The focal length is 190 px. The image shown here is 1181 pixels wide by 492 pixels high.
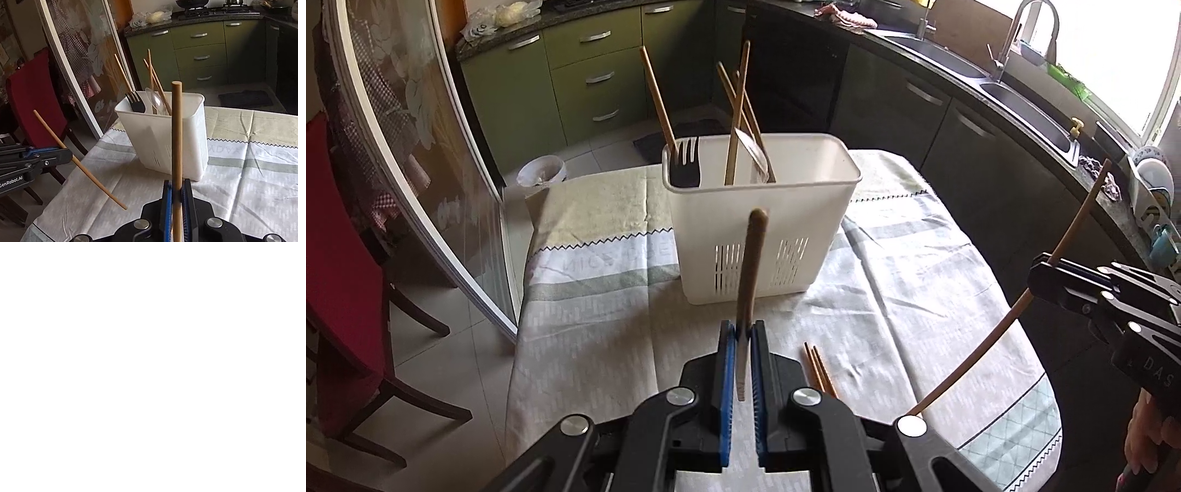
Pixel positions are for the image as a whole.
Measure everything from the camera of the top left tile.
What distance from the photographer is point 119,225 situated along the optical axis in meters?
0.314

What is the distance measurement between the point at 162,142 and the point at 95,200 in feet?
0.665

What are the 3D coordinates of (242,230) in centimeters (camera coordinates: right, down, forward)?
(14.4, 17.0, 23.8)

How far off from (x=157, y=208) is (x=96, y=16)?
139.3cm

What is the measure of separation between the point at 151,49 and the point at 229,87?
87.1cm

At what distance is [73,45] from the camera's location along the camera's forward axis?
91.1 centimetres

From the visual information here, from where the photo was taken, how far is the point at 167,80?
1.869 meters

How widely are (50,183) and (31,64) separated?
1097 millimetres

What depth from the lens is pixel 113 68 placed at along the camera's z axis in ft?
4.578

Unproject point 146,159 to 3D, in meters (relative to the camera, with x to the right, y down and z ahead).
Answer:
(-0.006, 0.076, 0.379)

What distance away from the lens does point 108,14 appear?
135.2 centimetres

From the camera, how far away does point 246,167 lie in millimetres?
326

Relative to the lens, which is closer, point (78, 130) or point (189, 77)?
point (189, 77)

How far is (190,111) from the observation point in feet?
0.971

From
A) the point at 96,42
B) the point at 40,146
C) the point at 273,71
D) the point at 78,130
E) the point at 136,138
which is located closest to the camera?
the point at 136,138

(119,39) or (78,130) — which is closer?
(119,39)

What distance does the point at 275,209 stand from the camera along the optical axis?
0.241 m
